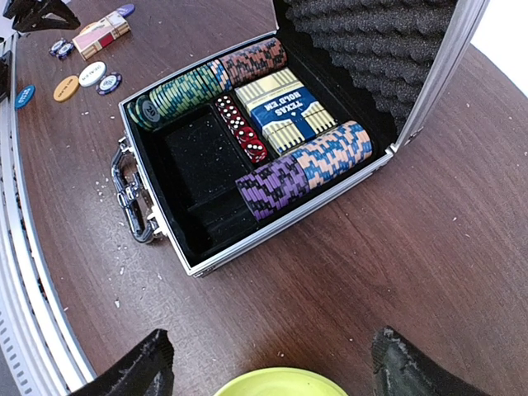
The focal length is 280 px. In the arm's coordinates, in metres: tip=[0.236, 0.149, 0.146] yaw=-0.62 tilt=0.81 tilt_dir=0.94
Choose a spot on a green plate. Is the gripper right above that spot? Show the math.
Green plate: pixel (277, 381)
Going straight down, the gripper lands at: (272, 323)
Offset right in the image ≈ 0.003 m
Offset up in the image ≈ -0.049 m
Image right, in the arm's axes = (cos(yaw), sin(yaw)) = (cos(-0.62), sin(-0.62)) = (0.814, -0.581)
Image up, in the arm's axes = (-sin(yaw), cos(yaw)) = (0.581, 0.814)
Move = offset right · image right + offset up · image up = 0.003 · (0.814, -0.581) + (-0.049) · (0.581, 0.814) = (-0.026, -0.042) m
Target = tip + move = (0.236, 0.149) + (-0.026, -0.042) = (0.210, 0.107) m
Length of the move = √((-0.026)² + (-0.042)²) = 0.049 m
Lined up (within 0.02 m)? 0.049 ≥ 0.02, so no
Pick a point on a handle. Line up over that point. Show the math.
Handle: pixel (129, 191)
Going straight down, the gripper lands at: (272, 323)
Offset right in the image ≈ -0.136 m
Offset up in the image ≈ 0.116 m
Image right, in the arm's axes = (cos(yaw), sin(yaw)) = (cos(-0.62), sin(-0.62)) = (0.814, -0.581)
Image up, in the arm's axes = (-sin(yaw), cos(yaw)) = (0.581, 0.814)
Move = offset right · image right + offset up · image up = -0.136 · (0.814, -0.581) + 0.116 · (0.581, 0.814) = (-0.043, 0.173) m
Target = tip + move = (0.236, 0.149) + (-0.043, 0.173) = (0.193, 0.322) m
Length of the move = √((-0.043)² + 0.173²) = 0.178 m
Already lined up (within 0.02 m)? 0.178 ≥ 0.02, so no
